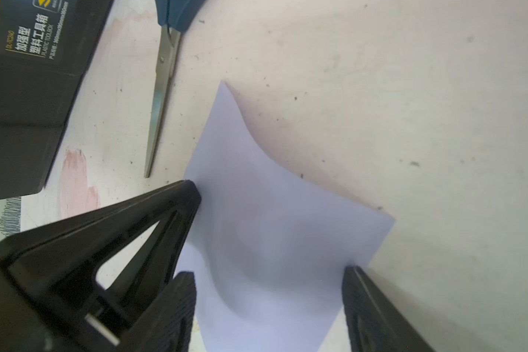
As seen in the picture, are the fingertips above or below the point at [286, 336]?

above

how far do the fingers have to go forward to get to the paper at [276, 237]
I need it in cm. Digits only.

2.5

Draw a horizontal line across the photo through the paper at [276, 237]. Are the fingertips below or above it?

below

